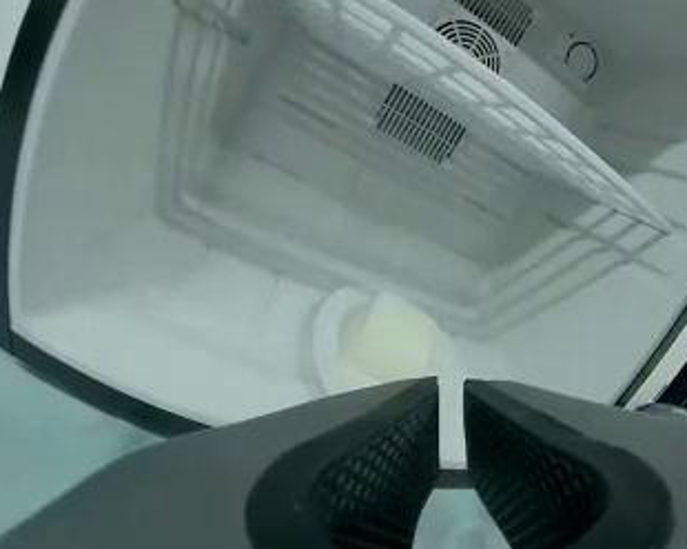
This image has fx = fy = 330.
point (486, 204) or point (599, 373) in front: Point (599, 373).
point (207, 136) distance from viewpoint: 28.3 centimeters.
distance from camera to point (541, 237): 30.9 centimeters.
estimated depth of point (191, 384): 19.8 centimeters.
point (652, 251) range from camera: 18.2 centimeters.
Distance (point (191, 384), point (599, 373)): 27.8 centimeters.
